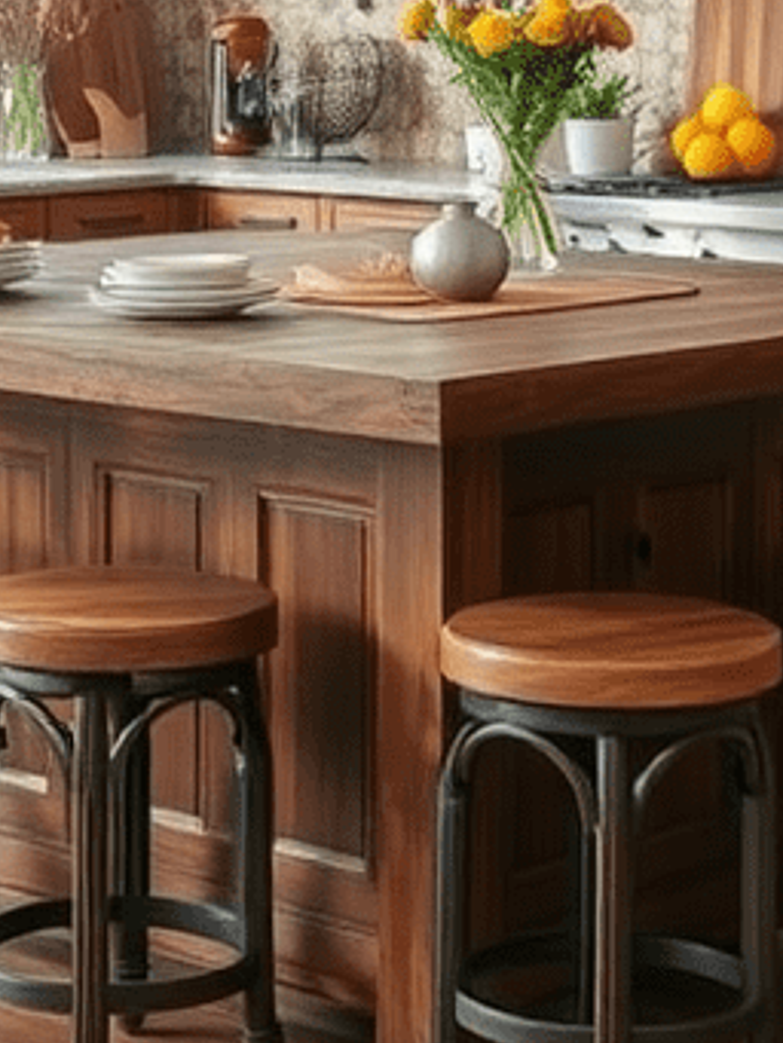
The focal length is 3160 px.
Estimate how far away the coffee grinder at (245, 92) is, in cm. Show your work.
Opposite edges: (241, 12), (241, 155)
True size ≈ 35.5 cm
Size in the image = 155 - 12 = 143 px
Depth = focal length · true size / size in the image = 3160 · 35.5 / 143 = 784.5 cm
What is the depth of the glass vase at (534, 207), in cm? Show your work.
Opposite edges: (505, 140), (522, 272)
True size ≈ 18.8 cm
Size in the image = √((522 - 505)² + (272 - 140)²) = 133 px
Depth = focal length · true size / size in the image = 3160 · 18.8 / 133 = 446.7 cm
